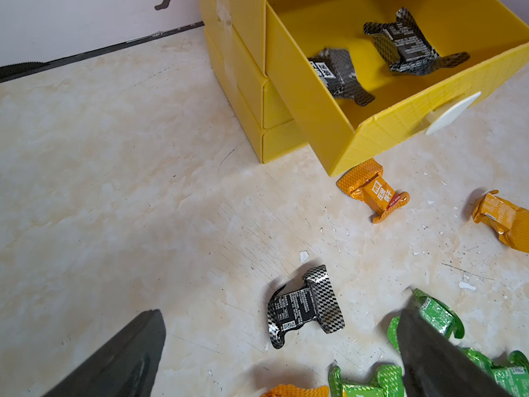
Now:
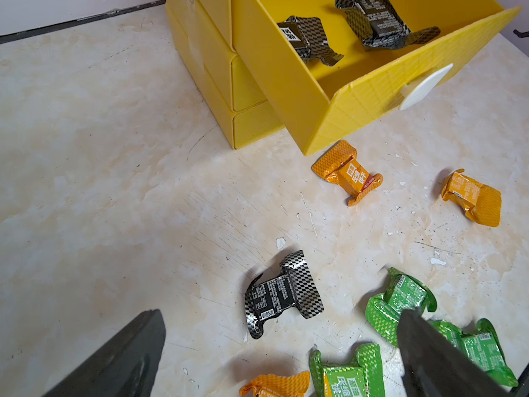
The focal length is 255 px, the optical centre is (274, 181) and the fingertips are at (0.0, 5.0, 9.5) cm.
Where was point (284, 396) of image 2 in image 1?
out of view
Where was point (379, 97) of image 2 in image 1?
[404, 124]
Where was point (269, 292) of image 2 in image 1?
[291, 304]
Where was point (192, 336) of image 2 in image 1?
[217, 340]
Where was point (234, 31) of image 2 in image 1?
[267, 60]
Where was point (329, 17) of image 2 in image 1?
[357, 43]
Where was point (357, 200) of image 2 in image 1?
[382, 217]
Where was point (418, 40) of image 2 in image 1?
[447, 65]
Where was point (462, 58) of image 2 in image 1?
[491, 85]
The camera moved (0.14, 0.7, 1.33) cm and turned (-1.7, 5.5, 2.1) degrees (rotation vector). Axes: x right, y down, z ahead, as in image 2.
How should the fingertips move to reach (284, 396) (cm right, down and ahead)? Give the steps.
Match in image 1: out of view, so can't triangulate
Estimated depth ≈ 23.6 cm
Right of the camera ≈ 0.9 cm
Down from the camera ≈ 18.7 cm
From the fingertips = (right, down, depth) - fingertips = (0.9, 18.7, 23.6) - (0.0, 5.0, 9.5) = (0.9, 13.7, 14.1) cm
Between the fingers? no
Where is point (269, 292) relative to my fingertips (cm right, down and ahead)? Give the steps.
Match in image 1: (291, 304)
Lens distortion: small
Corrected for the turn = (291, 304) rotated by (1.7, -5.5, -2.1) degrees = (271, 294)
Parallax in x = 271 - 269 = 2 px, too small to triangulate
Estimated depth ≈ 26.9 cm
Right of the camera ≈ -0.5 cm
Down from the camera ≈ 11.0 cm
From the fingertips = (right, down, depth) - fingertips = (-0.5, 11.0, 26.9) - (0.0, 5.0, 9.5) = (-0.5, 6.0, 17.4) cm
Between the fingers? no
